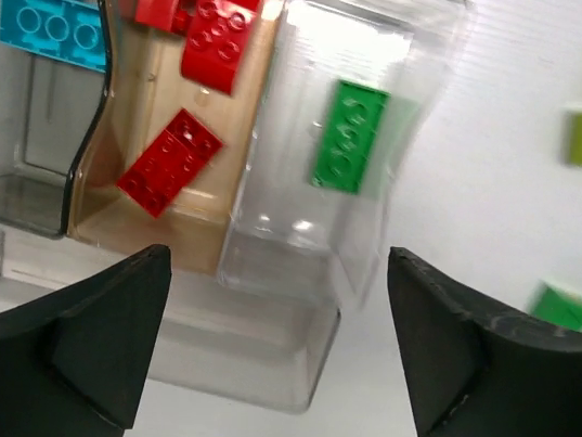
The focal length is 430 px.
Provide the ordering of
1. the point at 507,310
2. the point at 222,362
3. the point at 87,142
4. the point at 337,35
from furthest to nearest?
1. the point at 222,362
2. the point at 337,35
3. the point at 87,142
4. the point at 507,310

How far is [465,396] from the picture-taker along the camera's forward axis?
0.273ft

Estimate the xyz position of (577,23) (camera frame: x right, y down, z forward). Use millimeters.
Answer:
(167, -114, 242)

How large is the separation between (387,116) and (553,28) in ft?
0.358

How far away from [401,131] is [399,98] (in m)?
0.023

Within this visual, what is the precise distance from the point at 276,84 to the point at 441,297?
190 mm

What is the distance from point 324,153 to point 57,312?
0.630ft

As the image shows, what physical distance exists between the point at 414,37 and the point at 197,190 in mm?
162

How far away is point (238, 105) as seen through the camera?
0.258m

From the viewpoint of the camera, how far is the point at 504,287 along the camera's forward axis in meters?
0.295

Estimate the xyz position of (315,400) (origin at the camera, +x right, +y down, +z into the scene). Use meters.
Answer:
(0.019, 0.139, 0.328)

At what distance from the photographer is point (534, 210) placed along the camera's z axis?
0.911ft

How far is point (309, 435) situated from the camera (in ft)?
1.108

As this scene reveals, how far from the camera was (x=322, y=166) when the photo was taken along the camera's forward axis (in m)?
0.259

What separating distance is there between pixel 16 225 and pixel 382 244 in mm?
213

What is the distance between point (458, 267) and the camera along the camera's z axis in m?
0.291

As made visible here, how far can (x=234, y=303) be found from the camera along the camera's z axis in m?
0.302

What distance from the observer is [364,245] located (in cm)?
26.6

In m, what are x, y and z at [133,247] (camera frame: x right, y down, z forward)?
(-0.082, 0.015, 0.222)

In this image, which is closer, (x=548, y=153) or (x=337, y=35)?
(x=337, y=35)

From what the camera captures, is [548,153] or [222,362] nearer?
[548,153]

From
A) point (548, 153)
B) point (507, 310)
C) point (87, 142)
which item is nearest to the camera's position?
point (507, 310)

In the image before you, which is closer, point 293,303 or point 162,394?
point 293,303
